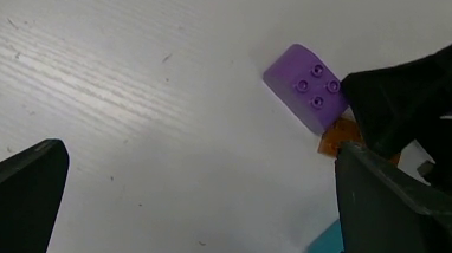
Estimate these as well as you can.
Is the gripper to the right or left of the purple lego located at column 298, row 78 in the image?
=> Left
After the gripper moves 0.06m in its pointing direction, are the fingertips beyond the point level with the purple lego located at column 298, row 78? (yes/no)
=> No
